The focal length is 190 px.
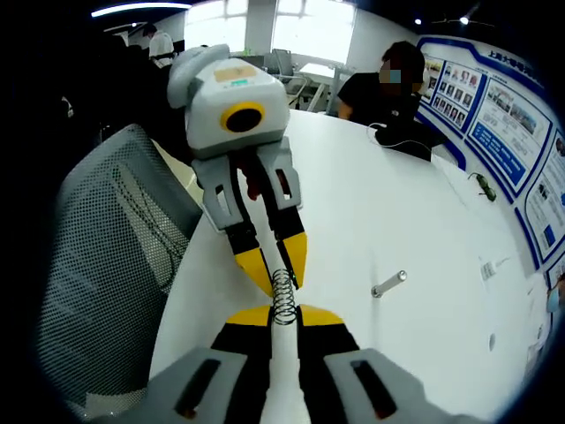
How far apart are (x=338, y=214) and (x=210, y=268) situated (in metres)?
0.198

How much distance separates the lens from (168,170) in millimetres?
198

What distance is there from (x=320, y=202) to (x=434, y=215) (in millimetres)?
273

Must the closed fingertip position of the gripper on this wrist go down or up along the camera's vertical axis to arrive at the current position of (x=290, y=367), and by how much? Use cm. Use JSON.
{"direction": "down", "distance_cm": 9.0}

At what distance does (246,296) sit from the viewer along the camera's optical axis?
7.50 inches

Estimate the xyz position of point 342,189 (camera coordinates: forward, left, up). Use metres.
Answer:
(0.316, -0.100, 0.051)

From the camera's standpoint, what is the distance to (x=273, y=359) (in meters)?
0.149

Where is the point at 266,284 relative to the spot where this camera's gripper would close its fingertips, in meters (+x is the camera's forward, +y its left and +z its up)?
(0.017, 0.019, 0.009)

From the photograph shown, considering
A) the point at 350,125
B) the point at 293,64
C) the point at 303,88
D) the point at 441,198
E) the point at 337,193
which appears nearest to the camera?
the point at 337,193

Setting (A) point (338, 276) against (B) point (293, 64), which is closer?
(A) point (338, 276)

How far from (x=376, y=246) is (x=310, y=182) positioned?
0.502 feet

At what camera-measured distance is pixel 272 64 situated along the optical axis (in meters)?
2.796

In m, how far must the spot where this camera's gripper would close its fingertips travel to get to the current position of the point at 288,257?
0.037

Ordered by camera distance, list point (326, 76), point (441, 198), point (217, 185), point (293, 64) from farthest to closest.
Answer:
1. point (293, 64)
2. point (326, 76)
3. point (441, 198)
4. point (217, 185)

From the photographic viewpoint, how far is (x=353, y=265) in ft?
0.745

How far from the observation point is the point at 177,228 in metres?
0.229

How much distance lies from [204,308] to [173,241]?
0.339 ft

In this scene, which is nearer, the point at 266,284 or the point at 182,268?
the point at 266,284

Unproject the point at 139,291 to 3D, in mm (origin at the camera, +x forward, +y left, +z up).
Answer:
(159, 174, -88)

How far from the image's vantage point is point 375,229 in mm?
269

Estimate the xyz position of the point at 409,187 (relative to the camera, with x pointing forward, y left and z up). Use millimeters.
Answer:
(355, -283, 71)

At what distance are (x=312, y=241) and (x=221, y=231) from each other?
0.136m

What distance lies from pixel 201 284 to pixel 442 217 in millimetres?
476

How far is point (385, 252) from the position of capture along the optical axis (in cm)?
24.4

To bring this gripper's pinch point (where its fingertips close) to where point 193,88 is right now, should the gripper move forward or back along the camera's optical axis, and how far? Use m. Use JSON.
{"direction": "back", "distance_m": 0.038}

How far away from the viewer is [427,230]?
0.282 meters

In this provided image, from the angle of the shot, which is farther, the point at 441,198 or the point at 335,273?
the point at 441,198
